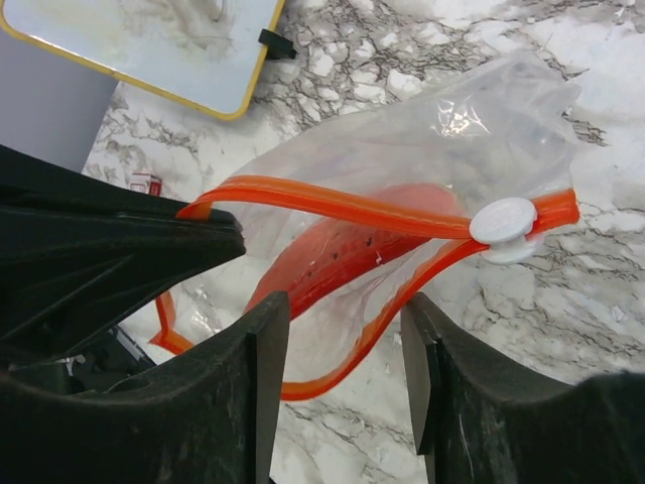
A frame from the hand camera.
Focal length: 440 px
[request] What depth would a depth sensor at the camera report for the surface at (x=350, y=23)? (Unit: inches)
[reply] 16.0 inches
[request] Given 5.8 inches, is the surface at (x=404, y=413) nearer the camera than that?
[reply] no
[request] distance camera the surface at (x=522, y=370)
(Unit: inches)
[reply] 3.0 inches
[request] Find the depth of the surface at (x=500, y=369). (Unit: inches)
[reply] 3.0 inches
